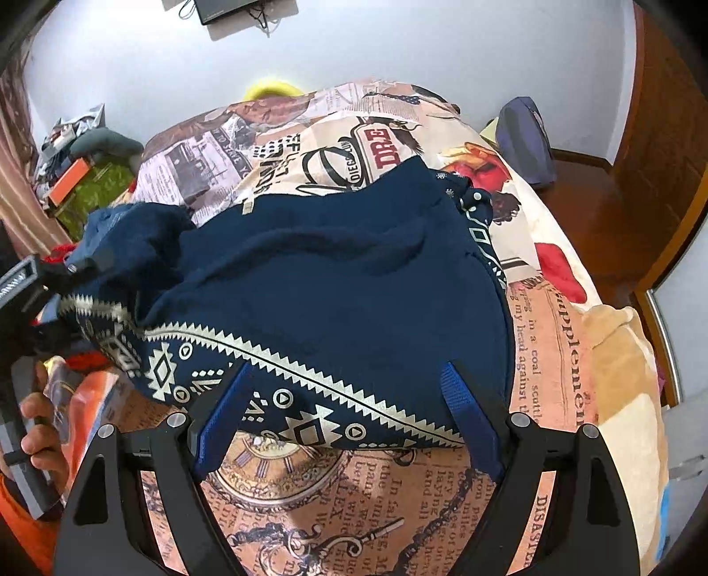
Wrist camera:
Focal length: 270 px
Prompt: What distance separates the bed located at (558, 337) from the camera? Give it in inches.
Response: About 7.0 inches.

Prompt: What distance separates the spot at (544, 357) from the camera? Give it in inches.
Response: About 6.8 inches.

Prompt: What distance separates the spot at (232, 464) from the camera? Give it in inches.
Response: About 6.1 inches.

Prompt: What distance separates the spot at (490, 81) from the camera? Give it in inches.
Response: About 34.6 inches.

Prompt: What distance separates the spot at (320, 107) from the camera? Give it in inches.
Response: About 18.6 inches.

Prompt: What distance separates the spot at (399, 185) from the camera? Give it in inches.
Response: About 8.6 inches.

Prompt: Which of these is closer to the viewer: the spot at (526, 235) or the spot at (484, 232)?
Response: The spot at (484, 232) is nearer the lens.

